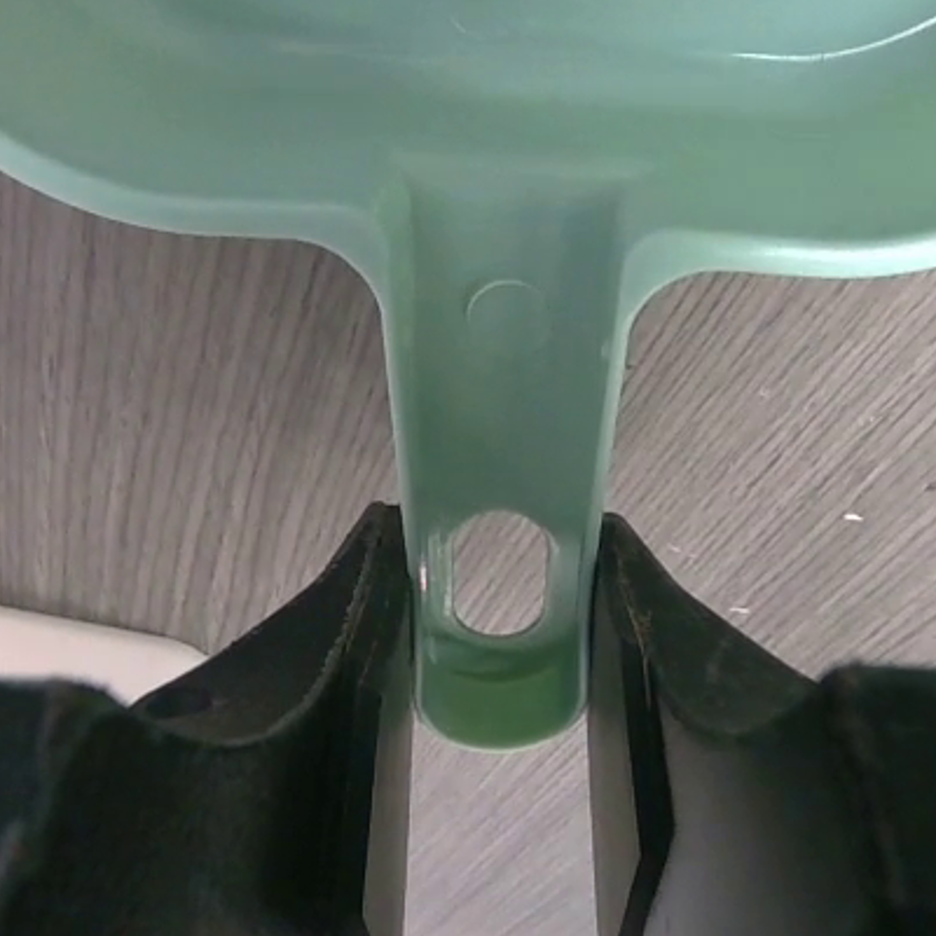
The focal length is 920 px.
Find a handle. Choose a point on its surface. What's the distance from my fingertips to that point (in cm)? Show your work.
Where the fingertips would meet: pixel (503, 530), depth ≈ 14.9 cm
Handle: pixel (504, 319), depth ≈ 10.6 cm
Forward = object depth - fingertip depth = 10.6 - 14.9 = -4.3 cm
Right of the fingertips ≈ 0.1 cm
Down from the fingertips ≈ -3.0 cm
Straight-line distance = sqrt(forward^2 + right^2 + down^2) = sqrt((-4.3)^2 + 0.1^2 + (-3.0)^2) = 5.2 cm
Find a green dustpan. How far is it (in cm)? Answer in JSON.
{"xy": [560, 97], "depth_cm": 11.0}
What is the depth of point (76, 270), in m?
0.141
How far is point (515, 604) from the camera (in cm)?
19.3
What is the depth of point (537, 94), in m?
0.110
